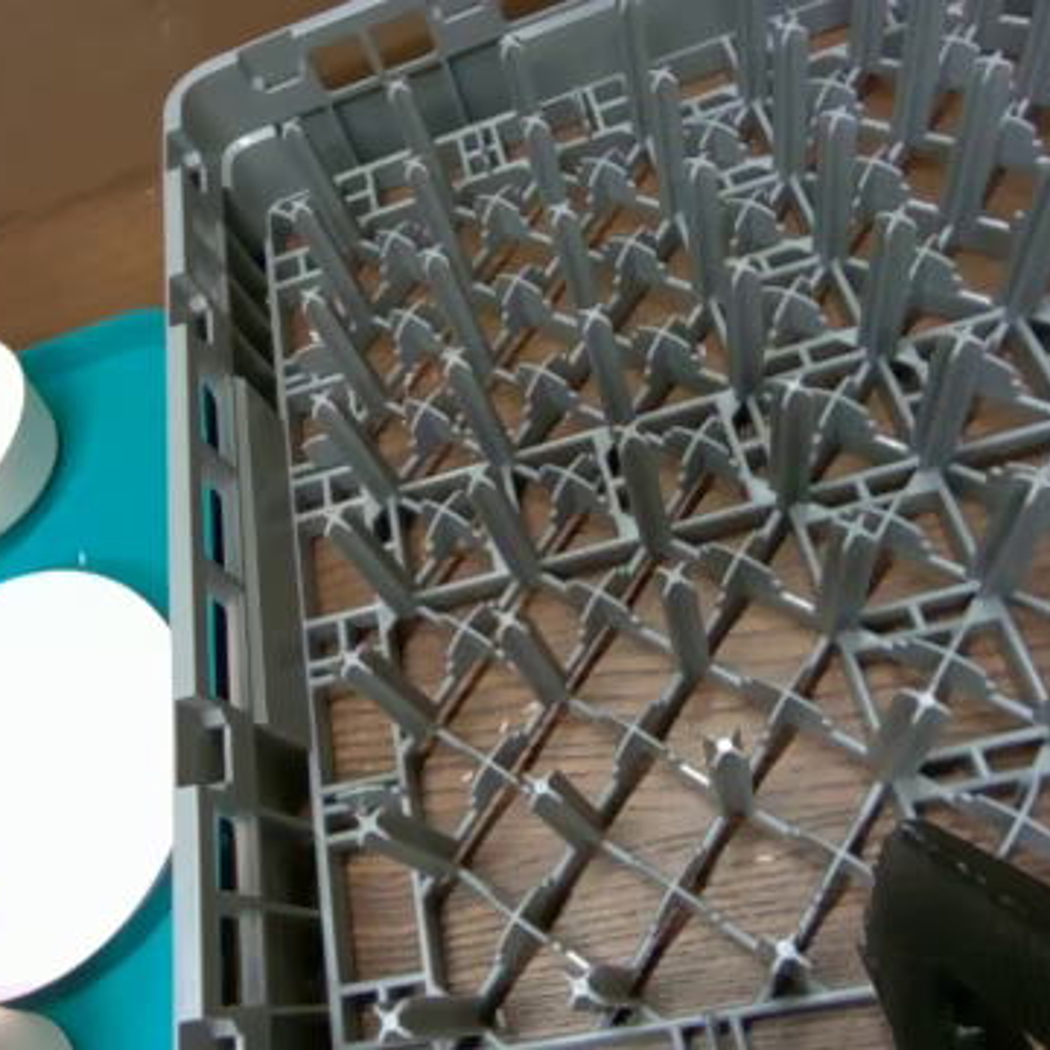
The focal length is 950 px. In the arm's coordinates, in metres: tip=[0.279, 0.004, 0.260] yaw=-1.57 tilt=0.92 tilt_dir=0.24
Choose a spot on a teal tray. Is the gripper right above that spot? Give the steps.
Teal tray: at (91, 526)
Where the gripper would land: (645, 953)
Gap right in the picture ≈ -0.263 m
Gap up in the picture ≈ 0.201 m
Picture right, in the arm's axes = (cos(yaw), sin(yaw)) = (cos(-1.57), sin(-1.57)) = (0.001, -1.000)
Picture up, in the arm's axes = (-sin(yaw), cos(yaw)) = (1.000, 0.001)
Move = gap right × picture right + gap up × picture up = -0.263 × (0.001, -1.000) + 0.201 × (1.000, 0.001) = (0.201, 0.263) m
New position = tip + move = (0.279, 0.004) + (0.201, 0.263) = (0.480, 0.267) m
Length of the move = √(0.201² + 0.263²) = 0.331 m
Lined up (within 0.02 m)? 0.331 ≥ 0.02, so no
